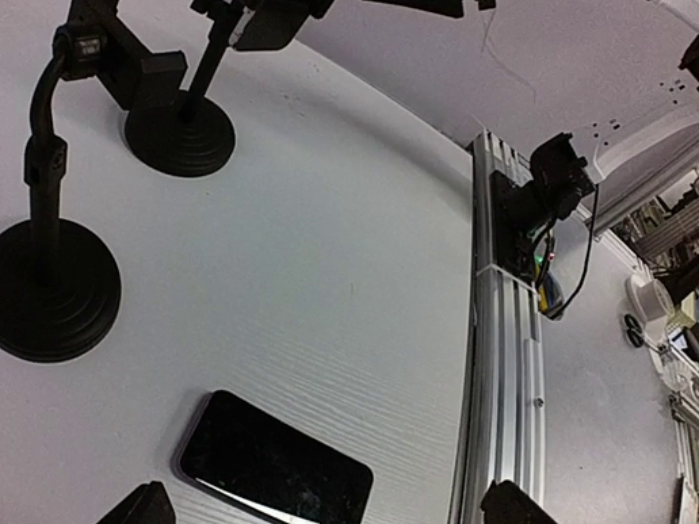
Compare pixel column 684, row 94 with the empty clamp at column 109, row 60: which one is closer to the camera?
Answer:
the empty clamp at column 109, row 60
Range to pixel column 193, row 49 (centimeters)? No need to be exact.
Answer:
51 cm
What is the distance between pixel column 30, row 148 and the empty clamp at column 109, row 60, measured point to point (centimeters)? No need to be exact.
Answer:
6 cm
Tell me which of pixel column 230, row 268 and pixel column 251, row 46 sits nearer to the lens.
Answer:
pixel column 251, row 46
Estimate, in the real 3D scene, the distance from pixel column 684, row 94 to pixel column 251, row 46. In centimeters, please. No need to be exact.
Answer:
51 cm
